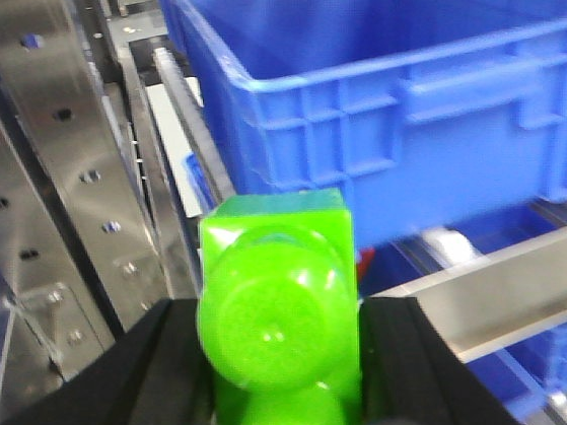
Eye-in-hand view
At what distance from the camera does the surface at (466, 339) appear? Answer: 394 millimetres.
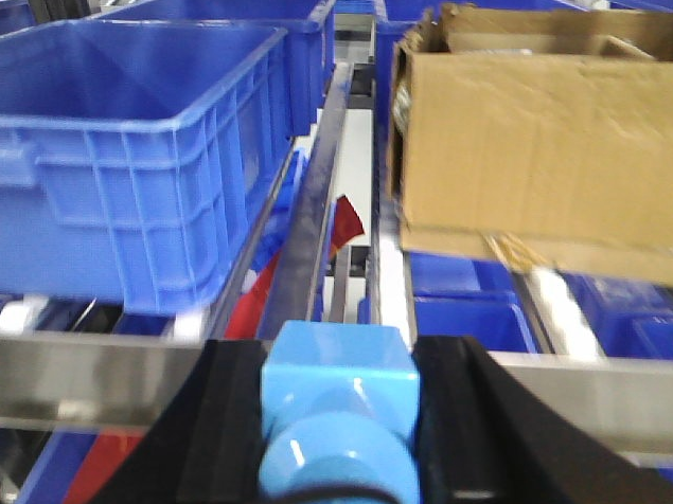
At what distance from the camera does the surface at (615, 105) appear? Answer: 420 millimetres.
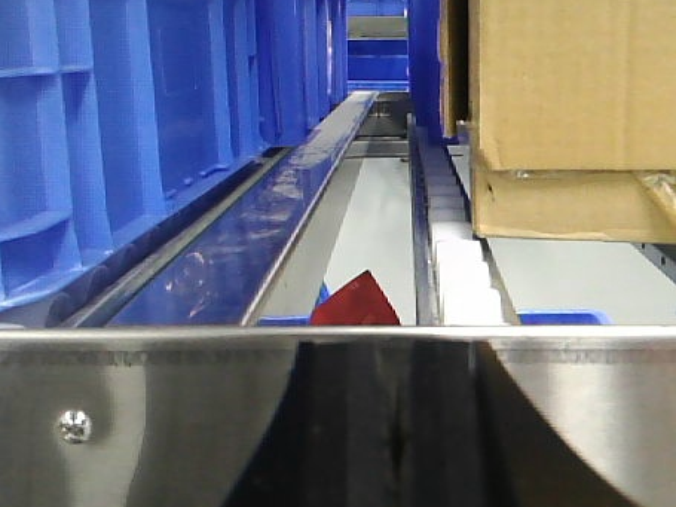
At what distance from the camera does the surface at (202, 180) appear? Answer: 477 millimetres.
